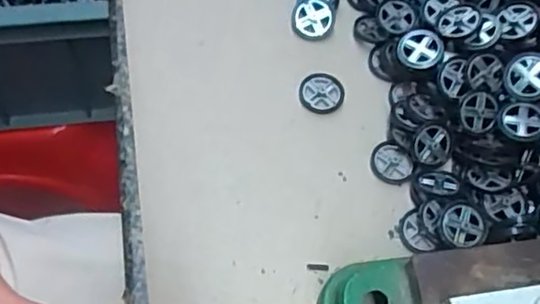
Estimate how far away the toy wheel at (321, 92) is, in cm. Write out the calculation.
Edges: (297, 94), (345, 94)
True span: about 2.9 cm
Apparent span = 345 - 297 = 48 px
Focal length: about 620 px
Depth = focal length * true span / apparent span = 620 * 2.9 / 48 = 37.5 cm
